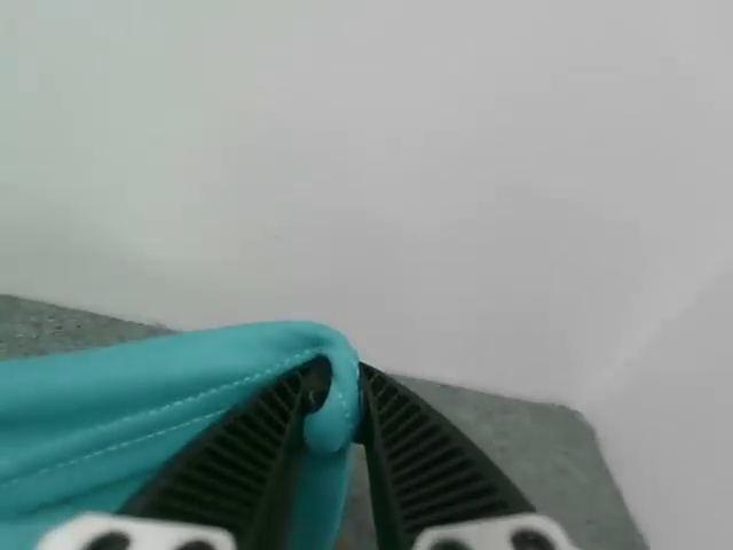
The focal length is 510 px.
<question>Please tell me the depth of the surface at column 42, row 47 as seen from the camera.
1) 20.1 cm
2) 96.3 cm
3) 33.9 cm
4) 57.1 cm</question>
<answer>3</answer>
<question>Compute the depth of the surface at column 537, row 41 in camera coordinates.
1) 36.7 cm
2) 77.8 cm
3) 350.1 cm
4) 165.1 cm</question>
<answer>1</answer>
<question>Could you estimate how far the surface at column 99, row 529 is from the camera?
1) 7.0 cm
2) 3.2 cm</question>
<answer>1</answer>
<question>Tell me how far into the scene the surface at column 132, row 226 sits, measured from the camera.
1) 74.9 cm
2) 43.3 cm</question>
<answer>2</answer>
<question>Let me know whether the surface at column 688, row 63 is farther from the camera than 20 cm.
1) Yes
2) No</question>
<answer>1</answer>
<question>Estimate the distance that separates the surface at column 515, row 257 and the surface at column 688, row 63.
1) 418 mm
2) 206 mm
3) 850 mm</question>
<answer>2</answer>
